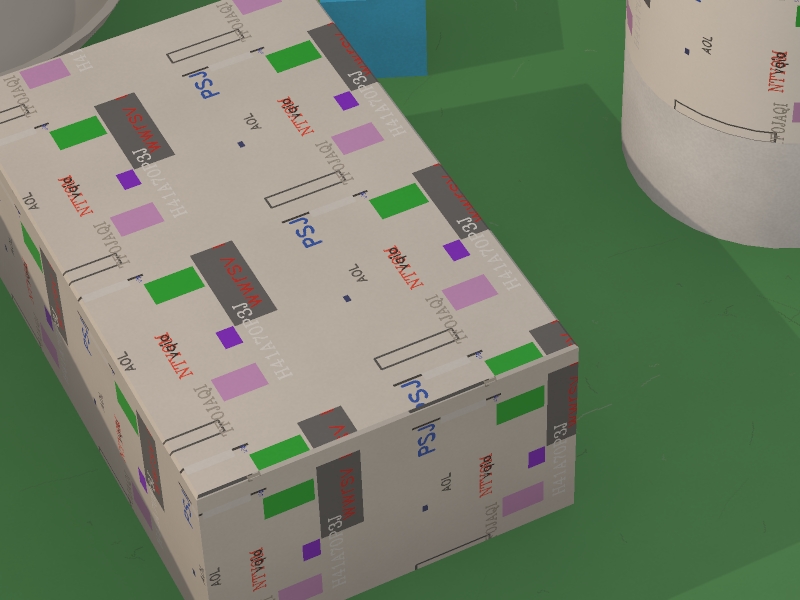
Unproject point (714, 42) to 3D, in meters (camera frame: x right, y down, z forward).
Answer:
(0.082, -0.067, 0.729)

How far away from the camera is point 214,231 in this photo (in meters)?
0.699

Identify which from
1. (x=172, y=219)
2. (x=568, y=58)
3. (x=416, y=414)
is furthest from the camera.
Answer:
(x=568, y=58)

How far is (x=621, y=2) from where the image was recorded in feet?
2.780

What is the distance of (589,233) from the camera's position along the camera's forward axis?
781 mm

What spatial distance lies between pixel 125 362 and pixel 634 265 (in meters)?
0.167

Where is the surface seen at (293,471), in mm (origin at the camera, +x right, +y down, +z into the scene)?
(-25, 40, 651)

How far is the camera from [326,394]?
0.661m

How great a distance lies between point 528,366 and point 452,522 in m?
0.051

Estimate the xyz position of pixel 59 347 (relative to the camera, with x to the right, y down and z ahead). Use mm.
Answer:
(-89, 12, 730)

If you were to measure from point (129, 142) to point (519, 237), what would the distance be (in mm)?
121

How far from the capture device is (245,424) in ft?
2.151

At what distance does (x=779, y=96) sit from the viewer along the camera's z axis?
734 mm

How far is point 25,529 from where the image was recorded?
71.4cm

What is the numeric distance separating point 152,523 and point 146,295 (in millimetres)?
59

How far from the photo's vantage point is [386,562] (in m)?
0.693

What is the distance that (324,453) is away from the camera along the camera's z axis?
25.67 inches

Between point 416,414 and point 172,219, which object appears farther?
point 172,219

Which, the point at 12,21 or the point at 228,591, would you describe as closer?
the point at 228,591

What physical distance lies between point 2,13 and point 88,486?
0.186 meters

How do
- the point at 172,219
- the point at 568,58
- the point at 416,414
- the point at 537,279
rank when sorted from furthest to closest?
the point at 568,58
the point at 537,279
the point at 172,219
the point at 416,414

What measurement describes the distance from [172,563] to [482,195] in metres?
0.158

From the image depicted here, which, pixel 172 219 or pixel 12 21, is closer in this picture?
pixel 172 219
